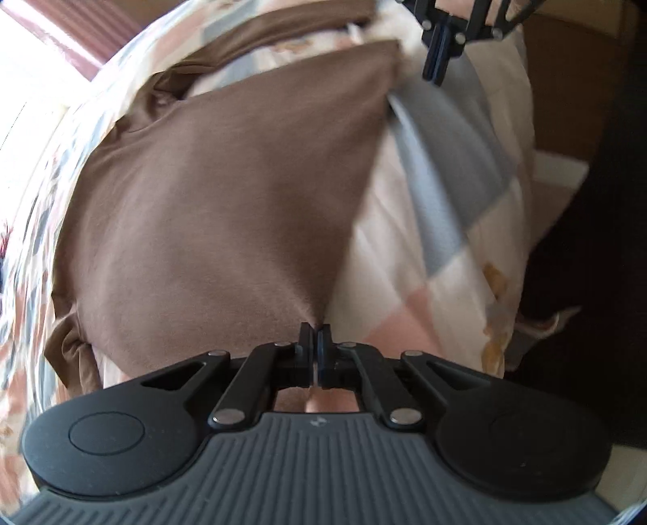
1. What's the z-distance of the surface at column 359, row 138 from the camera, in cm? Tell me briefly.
That's 18.2 centimetres.
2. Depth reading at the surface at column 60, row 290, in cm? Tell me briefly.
It's 34.8 centimetres away.
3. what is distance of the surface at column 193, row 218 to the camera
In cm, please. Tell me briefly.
Around 21.8 centimetres.
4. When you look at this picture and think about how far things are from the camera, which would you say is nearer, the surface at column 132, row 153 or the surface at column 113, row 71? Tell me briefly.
Going with the surface at column 132, row 153.
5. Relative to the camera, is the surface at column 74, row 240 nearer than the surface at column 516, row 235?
No.
